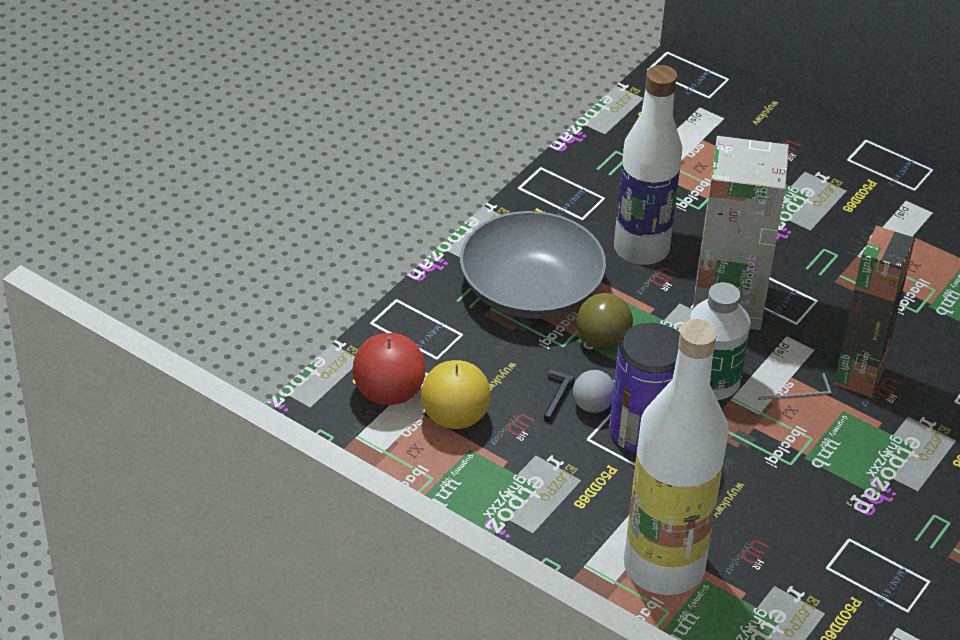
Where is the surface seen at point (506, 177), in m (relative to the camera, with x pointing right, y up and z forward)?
(0.045, 0.243, 3.631)

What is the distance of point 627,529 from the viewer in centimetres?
194.4

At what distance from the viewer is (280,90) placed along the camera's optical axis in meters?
3.78

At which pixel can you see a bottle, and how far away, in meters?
(677, 472), 1.830 meters

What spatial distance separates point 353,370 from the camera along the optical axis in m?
2.08

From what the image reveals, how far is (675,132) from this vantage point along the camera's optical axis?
7.103 ft

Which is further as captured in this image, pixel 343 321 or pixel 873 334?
pixel 343 321

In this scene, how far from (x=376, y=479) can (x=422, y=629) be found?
13.5 cm

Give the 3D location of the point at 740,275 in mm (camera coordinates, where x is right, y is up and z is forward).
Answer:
(262, 45, 2148)

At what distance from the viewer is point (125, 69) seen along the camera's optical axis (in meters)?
3.81

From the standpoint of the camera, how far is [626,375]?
78.89 inches

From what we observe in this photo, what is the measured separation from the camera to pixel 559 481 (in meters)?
2.04

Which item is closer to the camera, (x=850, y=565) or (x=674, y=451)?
(x=674, y=451)

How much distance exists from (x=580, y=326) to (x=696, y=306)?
12.4 cm

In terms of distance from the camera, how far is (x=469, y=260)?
7.288ft

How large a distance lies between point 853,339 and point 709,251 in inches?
6.59

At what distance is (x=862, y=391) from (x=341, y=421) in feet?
1.71
